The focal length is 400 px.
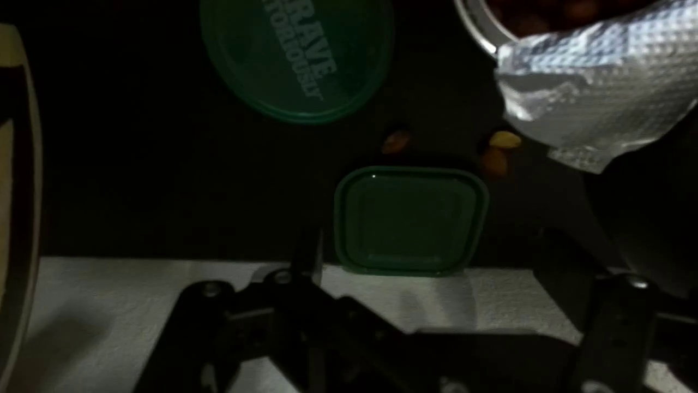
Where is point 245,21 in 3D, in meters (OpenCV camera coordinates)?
(-0.047, -0.079, 0.178)

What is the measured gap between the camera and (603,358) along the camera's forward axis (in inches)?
3.02

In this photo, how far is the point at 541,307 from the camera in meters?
0.266

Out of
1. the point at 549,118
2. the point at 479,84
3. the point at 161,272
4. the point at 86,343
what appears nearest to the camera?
the point at 549,118

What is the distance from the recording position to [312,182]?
0.779 ft

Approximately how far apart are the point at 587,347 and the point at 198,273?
0.849 feet

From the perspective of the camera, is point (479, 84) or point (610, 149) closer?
point (610, 149)

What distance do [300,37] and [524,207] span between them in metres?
0.162

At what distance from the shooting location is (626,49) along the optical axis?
113mm

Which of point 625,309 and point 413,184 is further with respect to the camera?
point 413,184

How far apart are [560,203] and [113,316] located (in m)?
0.295

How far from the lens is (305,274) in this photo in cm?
12.2

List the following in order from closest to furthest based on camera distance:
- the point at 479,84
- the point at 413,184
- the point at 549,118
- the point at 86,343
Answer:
the point at 549,118
the point at 479,84
the point at 413,184
the point at 86,343

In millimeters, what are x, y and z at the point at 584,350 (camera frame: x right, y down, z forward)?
(46, 30, 79)

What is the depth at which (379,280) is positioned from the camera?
0.924 ft

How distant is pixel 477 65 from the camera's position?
7.42 inches

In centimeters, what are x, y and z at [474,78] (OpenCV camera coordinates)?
(5.9, -5.8, 19.3)

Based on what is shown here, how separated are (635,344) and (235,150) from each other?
19.7cm

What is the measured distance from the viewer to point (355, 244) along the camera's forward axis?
264 millimetres

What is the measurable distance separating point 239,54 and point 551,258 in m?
0.160

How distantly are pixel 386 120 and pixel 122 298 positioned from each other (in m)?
0.217

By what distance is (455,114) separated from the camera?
0.206 m

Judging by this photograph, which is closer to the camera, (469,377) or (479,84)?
(469,377)
